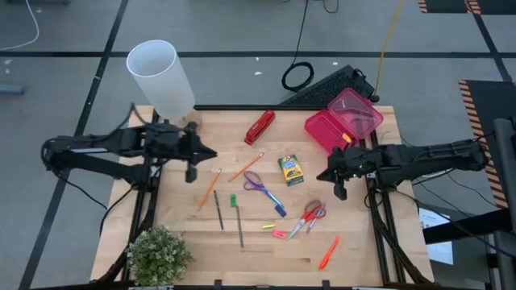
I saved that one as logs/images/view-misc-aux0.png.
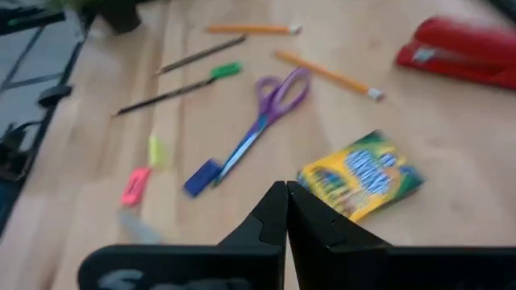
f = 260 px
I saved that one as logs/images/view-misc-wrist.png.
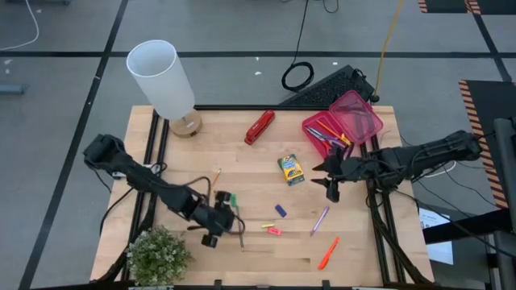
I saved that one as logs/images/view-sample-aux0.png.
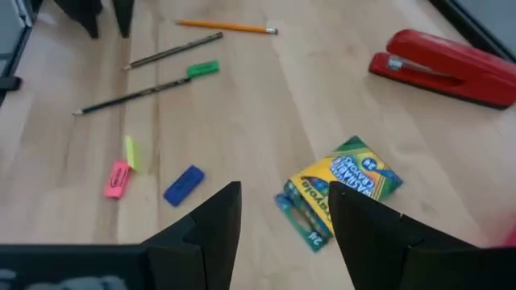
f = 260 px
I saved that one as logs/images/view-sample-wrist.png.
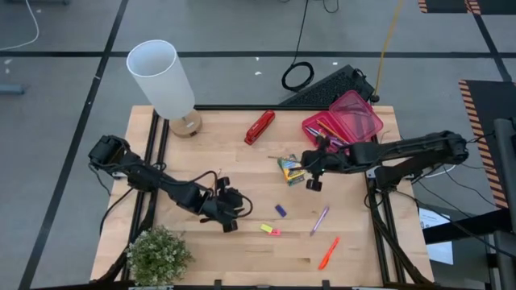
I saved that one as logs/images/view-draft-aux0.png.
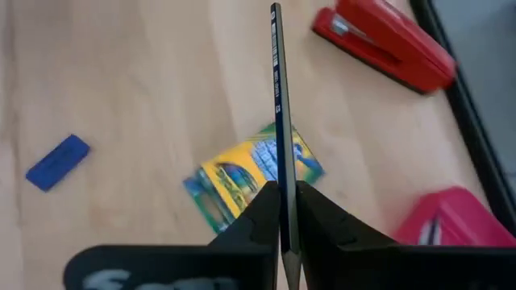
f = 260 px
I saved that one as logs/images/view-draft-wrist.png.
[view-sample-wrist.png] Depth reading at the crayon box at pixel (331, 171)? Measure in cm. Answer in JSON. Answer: {"answer_cm": 28.2}
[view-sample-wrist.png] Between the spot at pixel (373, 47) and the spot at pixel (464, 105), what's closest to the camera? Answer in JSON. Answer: {"answer": "spot at pixel (464, 105)"}
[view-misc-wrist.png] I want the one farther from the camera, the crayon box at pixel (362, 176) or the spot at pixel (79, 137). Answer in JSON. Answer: {"answer": "spot at pixel (79, 137)"}
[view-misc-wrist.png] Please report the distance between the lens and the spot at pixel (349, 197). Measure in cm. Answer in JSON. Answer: {"answer_cm": 25.2}
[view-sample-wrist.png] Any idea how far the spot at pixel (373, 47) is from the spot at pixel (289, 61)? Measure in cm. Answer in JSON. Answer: {"answer_cm": 13.8}
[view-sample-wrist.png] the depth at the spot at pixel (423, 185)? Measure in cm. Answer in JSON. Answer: {"answer_cm": 29.6}
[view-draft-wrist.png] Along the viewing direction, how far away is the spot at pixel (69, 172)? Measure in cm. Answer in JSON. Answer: {"answer_cm": 22.7}
